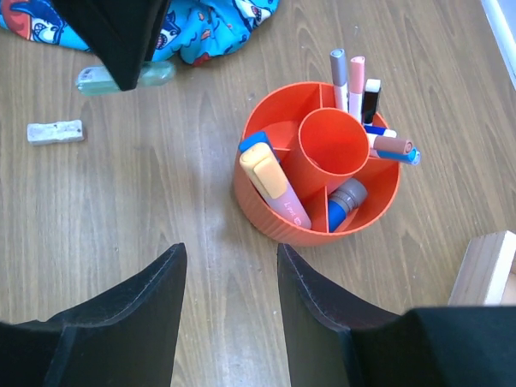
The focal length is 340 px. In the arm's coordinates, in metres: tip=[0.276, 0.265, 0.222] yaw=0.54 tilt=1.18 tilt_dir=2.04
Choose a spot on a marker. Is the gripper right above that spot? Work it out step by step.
Marker: at (260, 164)
Going straight down, the gripper lands at: (204, 285)
Offset right in the image ≈ 0.028 m
Offset up in the image ≈ 0.070 m
Image right, in the arm's axes = (cos(yaw), sin(yaw)) = (cos(0.54), sin(0.54)) = (0.858, 0.514)
Image up, in the arm's axes = (-sin(yaw), cos(yaw)) = (-0.514, 0.858)
Move = offset right × image right + offset up × image up = 0.028 × (0.858, 0.514) + 0.070 × (-0.514, 0.858) = (-0.012, 0.074) m
Target = tip + move = (0.276, 0.265) + (-0.012, 0.074) = (0.264, 0.339) m
Length of the move = √((-0.012)² + 0.074²) = 0.075 m
Lined up (within 0.02 m)? 0.075 ≥ 0.02, so no
